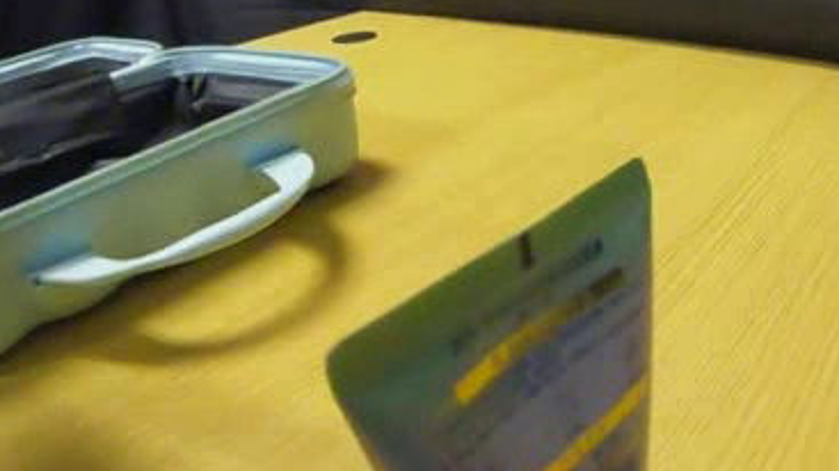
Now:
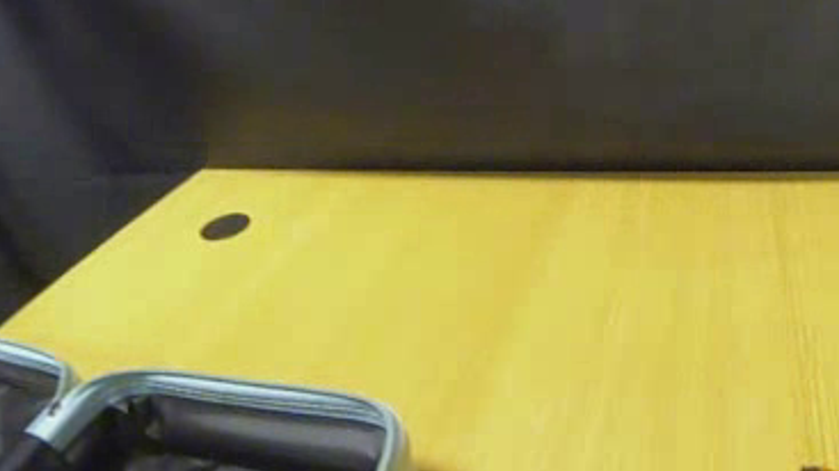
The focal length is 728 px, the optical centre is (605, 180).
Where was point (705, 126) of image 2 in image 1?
[773, 3]
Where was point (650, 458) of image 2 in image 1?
[546, 188]
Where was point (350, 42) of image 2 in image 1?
out of view
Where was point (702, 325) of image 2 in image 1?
[674, 127]
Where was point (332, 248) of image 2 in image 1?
[423, 54]
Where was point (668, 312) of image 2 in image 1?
[652, 115]
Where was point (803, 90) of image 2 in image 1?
out of view
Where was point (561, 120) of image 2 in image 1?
out of view
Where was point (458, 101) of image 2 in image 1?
out of view
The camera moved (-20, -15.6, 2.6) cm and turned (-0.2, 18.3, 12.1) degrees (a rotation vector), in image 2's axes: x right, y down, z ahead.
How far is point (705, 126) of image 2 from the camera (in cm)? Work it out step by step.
Same point in image 1: (773, 3)
Lens distortion: too large to triangulate
Depth by eye ≈ 69.5 cm
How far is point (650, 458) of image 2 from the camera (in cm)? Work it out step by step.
Same point in image 1: (546, 188)
Lens distortion: too large to triangulate
Depth by eye ≈ 39.4 cm
